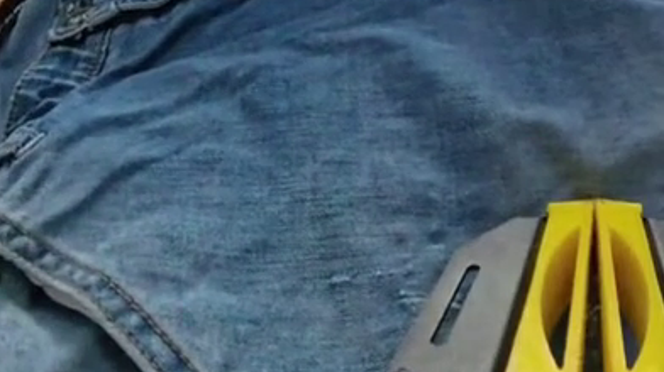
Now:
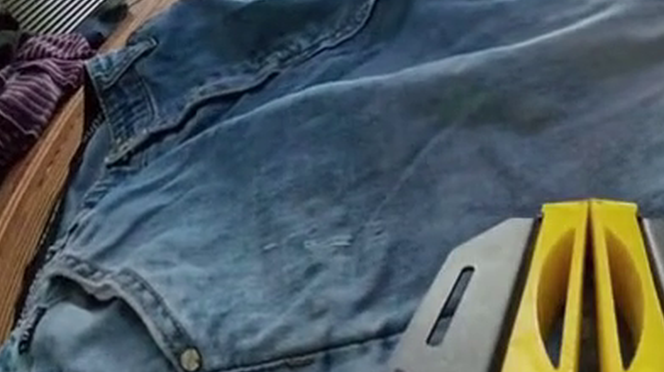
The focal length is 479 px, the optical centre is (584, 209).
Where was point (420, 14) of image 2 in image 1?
out of view
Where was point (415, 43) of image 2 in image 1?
out of view
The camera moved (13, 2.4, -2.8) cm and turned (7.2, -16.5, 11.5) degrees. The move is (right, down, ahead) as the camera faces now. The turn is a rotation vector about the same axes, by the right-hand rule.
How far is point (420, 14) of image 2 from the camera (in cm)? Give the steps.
Same point in image 1: out of view, so can't triangulate
Estimated depth ≈ 31.2 cm
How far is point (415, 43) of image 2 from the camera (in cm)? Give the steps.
Same point in image 1: out of view, so can't triangulate
Estimated depth ≈ 30.0 cm
